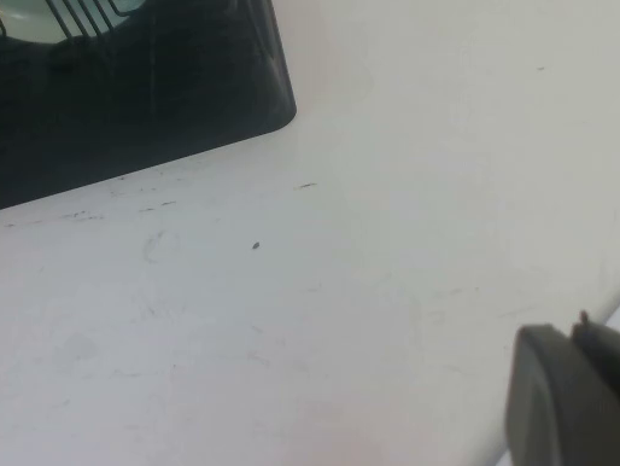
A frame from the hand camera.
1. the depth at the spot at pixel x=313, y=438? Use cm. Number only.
26.4
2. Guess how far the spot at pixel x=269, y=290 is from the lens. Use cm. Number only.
32.7
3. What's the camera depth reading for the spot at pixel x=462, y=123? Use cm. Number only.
38.3
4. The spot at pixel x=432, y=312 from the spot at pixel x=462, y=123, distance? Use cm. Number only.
12.8
